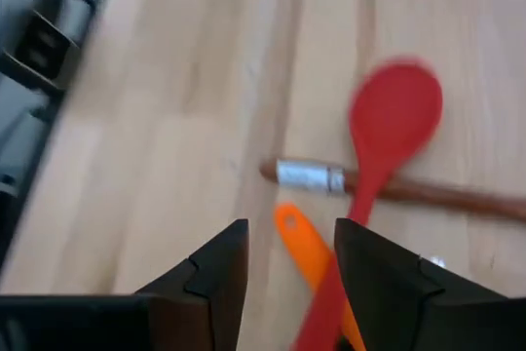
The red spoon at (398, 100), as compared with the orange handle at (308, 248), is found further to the right in the image.
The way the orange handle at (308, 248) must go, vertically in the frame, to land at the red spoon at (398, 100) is up.
